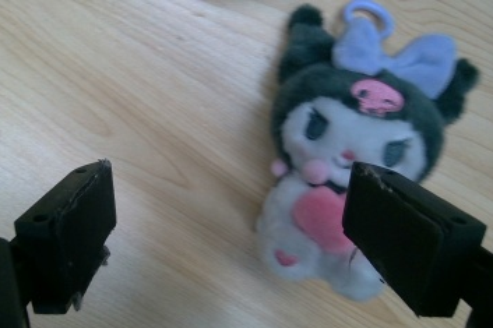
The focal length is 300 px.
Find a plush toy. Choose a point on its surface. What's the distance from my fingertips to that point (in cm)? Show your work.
Where the fingertips would meet: pixel (227, 184), depth ≈ 11.2 cm
Plush toy: pixel (368, 103), depth ≈ 11.8 cm
Ahead = object depth − fingertip depth = 11.8 − 11.2 = 0.6 cm
Right of the fingertips ≈ 5.5 cm
Down from the fingertips ≈ -3.1 cm
Distance = √(ahead² + right² + down²) = √(0.6² + 5.5² + (-3.1)²) = 6.3 cm
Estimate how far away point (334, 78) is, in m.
0.124
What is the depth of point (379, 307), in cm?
17.1
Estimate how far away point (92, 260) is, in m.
0.079
